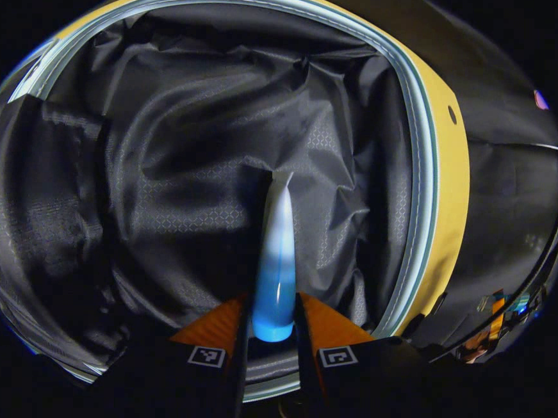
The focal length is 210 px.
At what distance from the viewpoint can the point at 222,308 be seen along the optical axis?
0.098 meters

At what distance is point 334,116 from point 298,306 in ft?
0.520

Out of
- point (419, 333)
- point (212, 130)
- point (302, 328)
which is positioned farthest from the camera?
point (419, 333)

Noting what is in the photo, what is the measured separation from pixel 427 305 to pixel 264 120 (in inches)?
23.97

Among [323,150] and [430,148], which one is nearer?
[430,148]

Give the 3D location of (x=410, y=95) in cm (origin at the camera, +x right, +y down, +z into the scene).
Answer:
(8.7, -8.6, 9.3)

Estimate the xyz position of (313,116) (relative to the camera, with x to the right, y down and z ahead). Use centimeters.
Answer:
(2.7, -8.2, 14.1)

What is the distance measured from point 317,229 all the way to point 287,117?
98 mm

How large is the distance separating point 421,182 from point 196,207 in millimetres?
143

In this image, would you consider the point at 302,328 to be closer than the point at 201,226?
Yes

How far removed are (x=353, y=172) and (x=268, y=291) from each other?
12.0cm

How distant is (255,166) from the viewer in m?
0.129

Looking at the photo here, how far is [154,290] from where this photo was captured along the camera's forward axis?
0.110 m

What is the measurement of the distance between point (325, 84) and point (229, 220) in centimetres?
14.6

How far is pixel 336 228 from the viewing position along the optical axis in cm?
15.6

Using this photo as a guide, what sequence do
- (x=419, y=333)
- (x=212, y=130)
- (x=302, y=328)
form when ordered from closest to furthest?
(x=302, y=328) → (x=212, y=130) → (x=419, y=333)

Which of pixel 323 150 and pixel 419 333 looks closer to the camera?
pixel 323 150

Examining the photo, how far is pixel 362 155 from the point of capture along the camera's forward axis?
0.483 ft

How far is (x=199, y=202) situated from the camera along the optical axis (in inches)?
4.69

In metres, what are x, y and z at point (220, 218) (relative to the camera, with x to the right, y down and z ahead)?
(-0.037, 0.007, 0.124)

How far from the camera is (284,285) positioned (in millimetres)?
97

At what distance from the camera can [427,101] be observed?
86 millimetres

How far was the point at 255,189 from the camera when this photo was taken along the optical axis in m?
0.129
